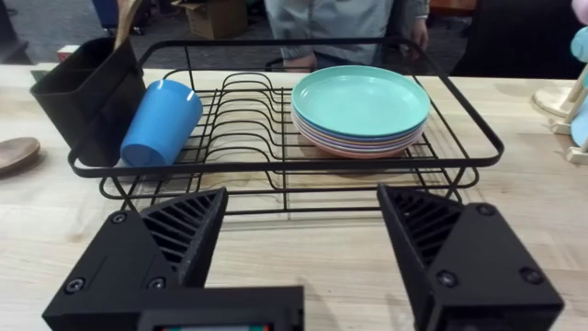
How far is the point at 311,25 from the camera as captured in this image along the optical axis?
87.9cm

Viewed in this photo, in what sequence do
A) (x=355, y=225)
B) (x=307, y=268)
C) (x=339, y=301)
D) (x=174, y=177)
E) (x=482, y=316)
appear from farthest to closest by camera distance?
(x=174, y=177), (x=355, y=225), (x=307, y=268), (x=339, y=301), (x=482, y=316)

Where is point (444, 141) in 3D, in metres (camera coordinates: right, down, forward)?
(0.204, -0.027, 0.468)

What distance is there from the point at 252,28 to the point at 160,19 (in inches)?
40.25

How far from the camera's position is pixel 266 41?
20.39 inches

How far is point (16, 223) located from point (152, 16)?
379.4 cm

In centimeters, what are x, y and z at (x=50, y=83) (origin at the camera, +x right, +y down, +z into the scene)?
(-26.2, -8.2, 35.4)

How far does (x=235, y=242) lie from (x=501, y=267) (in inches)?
10.37

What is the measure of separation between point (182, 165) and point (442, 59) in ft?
8.696

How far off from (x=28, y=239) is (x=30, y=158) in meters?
0.134

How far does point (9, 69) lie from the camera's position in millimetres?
658

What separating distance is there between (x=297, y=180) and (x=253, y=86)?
25.5cm

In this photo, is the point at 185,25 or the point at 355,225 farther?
the point at 185,25

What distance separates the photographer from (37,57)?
2.607m

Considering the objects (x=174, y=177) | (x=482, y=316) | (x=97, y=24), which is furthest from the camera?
(x=97, y=24)

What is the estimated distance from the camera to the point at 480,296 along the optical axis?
112 millimetres

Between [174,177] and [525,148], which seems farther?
[525,148]

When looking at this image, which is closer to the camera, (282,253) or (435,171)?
(282,253)

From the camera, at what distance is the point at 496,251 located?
0.129 meters

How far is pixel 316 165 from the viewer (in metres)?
0.294

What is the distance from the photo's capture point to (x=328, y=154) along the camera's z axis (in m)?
0.449

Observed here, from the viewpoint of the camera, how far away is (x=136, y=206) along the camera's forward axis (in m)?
0.382

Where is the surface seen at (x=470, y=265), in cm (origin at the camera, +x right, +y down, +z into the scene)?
(6.4, 3.9, 12.4)
